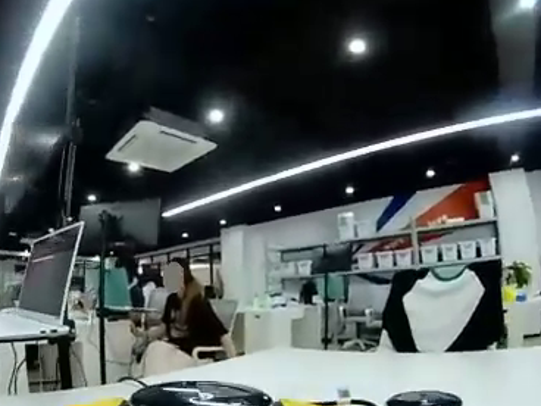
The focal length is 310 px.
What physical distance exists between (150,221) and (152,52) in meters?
1.561

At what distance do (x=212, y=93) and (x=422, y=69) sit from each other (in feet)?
7.322

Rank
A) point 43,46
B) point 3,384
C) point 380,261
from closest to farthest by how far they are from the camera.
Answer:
point 3,384 < point 43,46 < point 380,261

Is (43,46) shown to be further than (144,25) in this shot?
No

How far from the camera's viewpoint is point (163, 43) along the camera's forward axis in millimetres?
2320

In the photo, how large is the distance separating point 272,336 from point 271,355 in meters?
2.457

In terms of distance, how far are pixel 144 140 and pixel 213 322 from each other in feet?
6.638

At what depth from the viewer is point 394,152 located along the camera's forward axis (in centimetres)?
457.9

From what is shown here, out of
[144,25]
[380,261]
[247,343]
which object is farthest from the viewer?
[380,261]

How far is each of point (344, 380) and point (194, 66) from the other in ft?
9.181

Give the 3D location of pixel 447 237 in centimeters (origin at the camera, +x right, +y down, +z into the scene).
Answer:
(277.5, 37.7, 424.4)

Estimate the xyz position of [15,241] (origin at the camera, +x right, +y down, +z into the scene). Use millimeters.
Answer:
(-4888, 542, 4516)

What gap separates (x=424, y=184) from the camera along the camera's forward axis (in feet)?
16.177

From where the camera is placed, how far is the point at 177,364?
1612 mm

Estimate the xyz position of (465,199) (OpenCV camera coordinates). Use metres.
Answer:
(3.189, -0.228, 4.343)

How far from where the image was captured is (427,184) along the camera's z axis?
489.0 cm

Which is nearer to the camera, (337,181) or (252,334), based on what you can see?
(252,334)

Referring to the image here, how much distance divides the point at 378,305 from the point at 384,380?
4319 millimetres

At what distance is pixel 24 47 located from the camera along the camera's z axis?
5.811ft

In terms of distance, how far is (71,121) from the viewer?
498 millimetres

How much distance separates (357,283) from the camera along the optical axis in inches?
195.17

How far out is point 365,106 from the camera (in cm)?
347.7

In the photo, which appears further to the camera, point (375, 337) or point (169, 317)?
point (375, 337)
